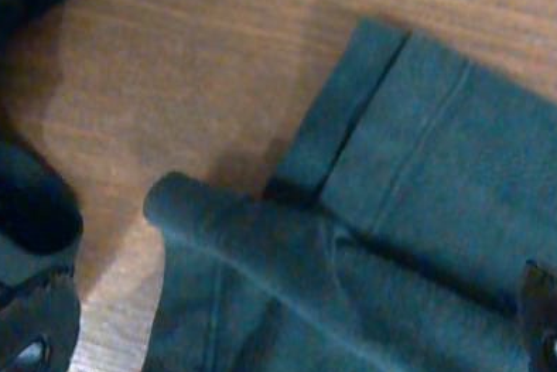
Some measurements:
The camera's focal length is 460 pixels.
Prompt: Along the approach direction, how far must the gripper still advance to reach the plain black garment located at [342, 277]? Give it in m.
Response: The axial distance from the jaws to the plain black garment located at [342, 277] is 0.042 m.

Prompt: Tell me whether the plain black garment located at [342, 277] is left or right of the end effector.
Response: To reach the plain black garment located at [342, 277], the hand has to go right.

